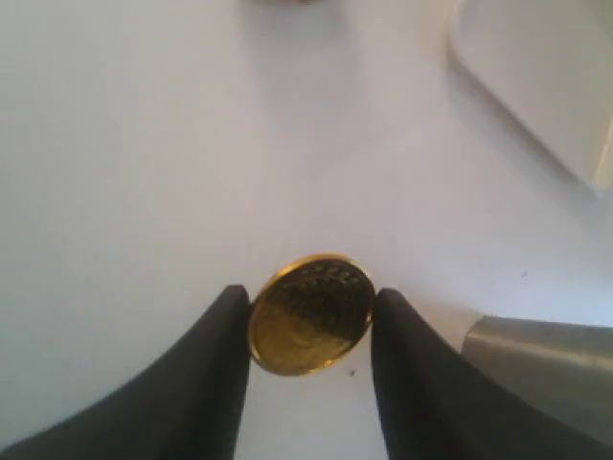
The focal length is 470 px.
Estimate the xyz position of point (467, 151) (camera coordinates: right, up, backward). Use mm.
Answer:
(123, 44, -360)

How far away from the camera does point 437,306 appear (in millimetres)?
339

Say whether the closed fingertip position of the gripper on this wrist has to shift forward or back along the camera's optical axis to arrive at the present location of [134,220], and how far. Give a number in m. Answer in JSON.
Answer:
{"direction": "forward", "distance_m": 0.124}

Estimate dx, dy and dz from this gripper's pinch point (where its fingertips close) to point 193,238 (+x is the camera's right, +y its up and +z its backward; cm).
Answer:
(-6.2, 1.8, -13.8)

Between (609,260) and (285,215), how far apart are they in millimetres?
336

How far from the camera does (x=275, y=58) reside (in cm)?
28.5

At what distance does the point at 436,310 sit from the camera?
1.110 feet

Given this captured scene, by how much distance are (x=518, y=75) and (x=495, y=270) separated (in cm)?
15.8

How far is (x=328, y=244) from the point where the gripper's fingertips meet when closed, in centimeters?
17.9

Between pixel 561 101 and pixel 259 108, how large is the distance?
28.4cm

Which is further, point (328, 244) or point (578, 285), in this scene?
point (578, 285)

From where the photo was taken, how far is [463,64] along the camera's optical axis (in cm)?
36.0

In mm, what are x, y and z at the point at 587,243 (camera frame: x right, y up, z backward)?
(253, -31, -427)

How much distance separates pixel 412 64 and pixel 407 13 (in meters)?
0.04

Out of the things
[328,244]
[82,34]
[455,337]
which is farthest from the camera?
[455,337]

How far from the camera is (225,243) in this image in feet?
0.87

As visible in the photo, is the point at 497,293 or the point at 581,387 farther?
the point at 497,293

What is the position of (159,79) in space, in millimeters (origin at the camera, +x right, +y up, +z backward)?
(-77, 69, -252)

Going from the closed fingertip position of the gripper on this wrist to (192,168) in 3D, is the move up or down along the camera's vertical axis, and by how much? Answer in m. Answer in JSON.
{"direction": "up", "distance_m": 0.056}

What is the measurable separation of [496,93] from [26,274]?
13.29 inches

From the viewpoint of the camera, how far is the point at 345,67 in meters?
0.31

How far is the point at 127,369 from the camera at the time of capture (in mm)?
240

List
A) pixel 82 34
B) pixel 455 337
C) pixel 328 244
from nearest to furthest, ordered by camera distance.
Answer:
pixel 82 34 < pixel 328 244 < pixel 455 337

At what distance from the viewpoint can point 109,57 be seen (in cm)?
24.0

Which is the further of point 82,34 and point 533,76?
point 533,76

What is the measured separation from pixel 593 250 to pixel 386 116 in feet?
0.83

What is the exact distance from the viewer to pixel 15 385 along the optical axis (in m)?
0.22
